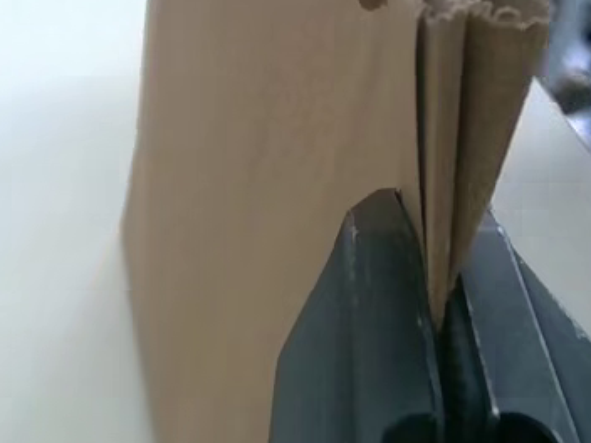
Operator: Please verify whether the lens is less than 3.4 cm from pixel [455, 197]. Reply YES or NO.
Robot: NO.
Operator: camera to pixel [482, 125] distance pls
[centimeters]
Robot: 6.6 cm.
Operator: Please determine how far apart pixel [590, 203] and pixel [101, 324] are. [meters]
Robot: 0.236 m.
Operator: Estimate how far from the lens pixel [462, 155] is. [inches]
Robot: 2.7 in.
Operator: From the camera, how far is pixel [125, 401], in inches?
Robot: 8.4 in.
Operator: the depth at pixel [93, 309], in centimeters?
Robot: 23.9 cm.
